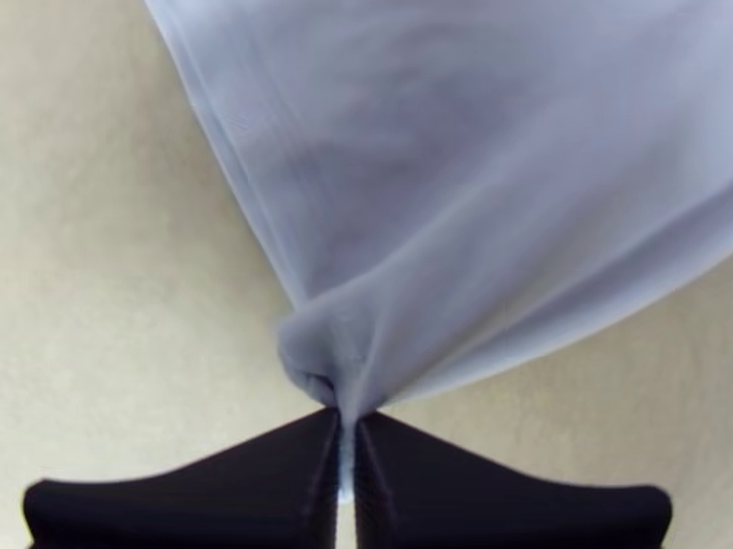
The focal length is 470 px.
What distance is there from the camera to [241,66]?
123 mm

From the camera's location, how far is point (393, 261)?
0.420ft

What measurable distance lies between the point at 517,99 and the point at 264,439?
123mm

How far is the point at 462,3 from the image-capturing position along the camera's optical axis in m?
0.131

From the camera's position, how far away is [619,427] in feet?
0.470

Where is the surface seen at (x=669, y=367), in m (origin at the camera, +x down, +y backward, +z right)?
(0.034, -0.147, 0.116)

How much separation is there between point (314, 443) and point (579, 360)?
10.2 cm

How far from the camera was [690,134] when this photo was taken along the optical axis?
0.143m

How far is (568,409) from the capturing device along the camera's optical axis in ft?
0.458

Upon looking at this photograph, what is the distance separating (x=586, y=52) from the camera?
138 mm

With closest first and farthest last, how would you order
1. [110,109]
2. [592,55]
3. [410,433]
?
1. [410,433]
2. [110,109]
3. [592,55]

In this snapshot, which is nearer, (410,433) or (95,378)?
(410,433)

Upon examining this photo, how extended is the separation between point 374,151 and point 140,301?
0.079 meters

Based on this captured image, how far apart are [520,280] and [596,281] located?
0.099 feet

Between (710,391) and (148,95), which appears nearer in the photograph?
(148,95)

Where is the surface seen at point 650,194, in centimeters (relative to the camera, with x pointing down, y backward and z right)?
(-2.9, -14.1, 10.1)

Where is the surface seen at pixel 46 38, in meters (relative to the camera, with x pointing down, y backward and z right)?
(-0.081, -0.112, -0.106)

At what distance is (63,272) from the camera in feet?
0.380

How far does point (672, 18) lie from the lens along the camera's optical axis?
14.1cm

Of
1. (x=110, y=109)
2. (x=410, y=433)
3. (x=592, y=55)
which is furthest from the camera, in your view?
(x=592, y=55)

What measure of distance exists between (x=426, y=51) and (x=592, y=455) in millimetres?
147

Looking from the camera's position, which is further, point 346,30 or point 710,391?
point 710,391

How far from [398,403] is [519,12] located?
134mm
